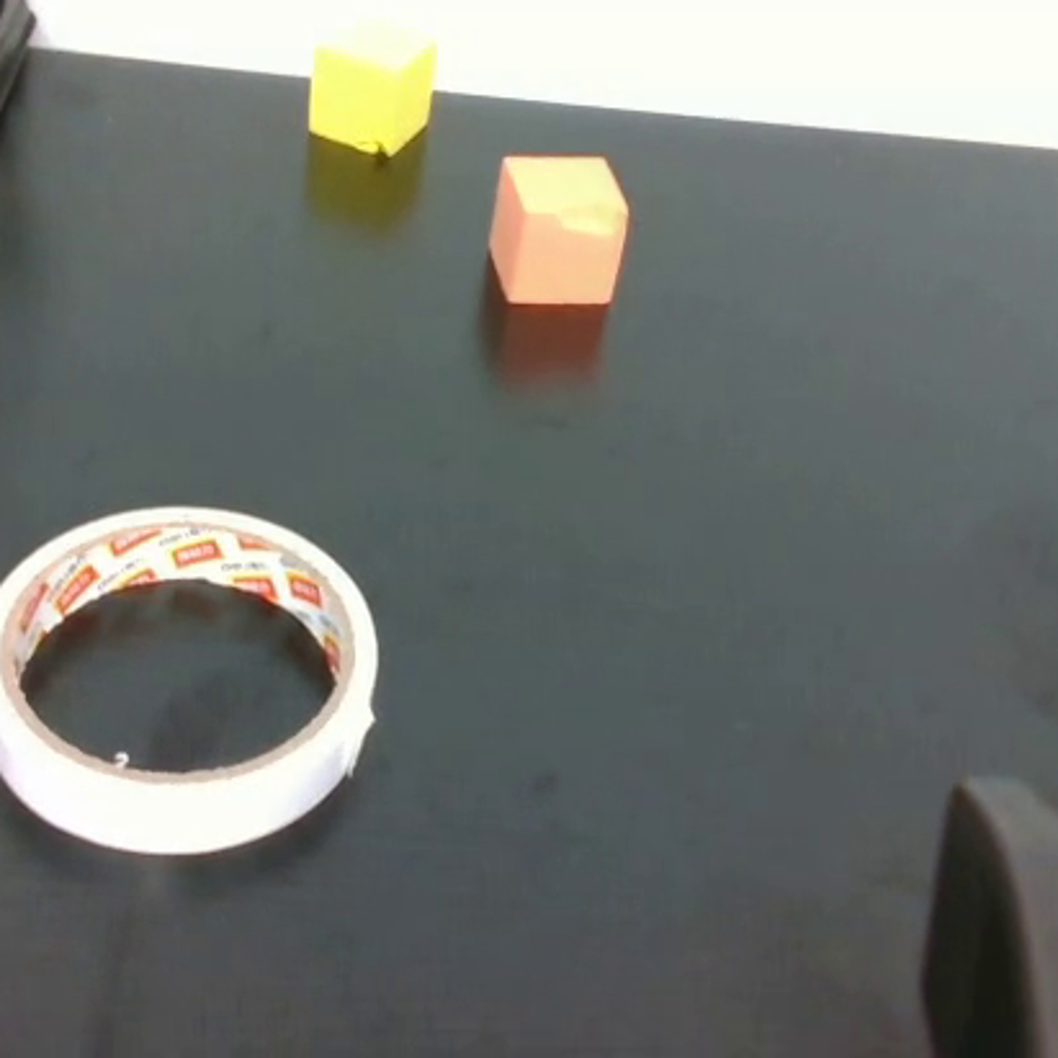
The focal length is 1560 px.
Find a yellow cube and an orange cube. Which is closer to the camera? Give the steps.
Yellow cube: pixel (374, 88), depth ≈ 59.4 cm
Orange cube: pixel (559, 225), depth ≈ 52.9 cm
Comparison: 52.9 < 59.4
Closer to the camera: orange cube
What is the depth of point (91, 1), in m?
0.649
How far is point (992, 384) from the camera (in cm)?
55.2
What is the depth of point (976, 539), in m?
0.486
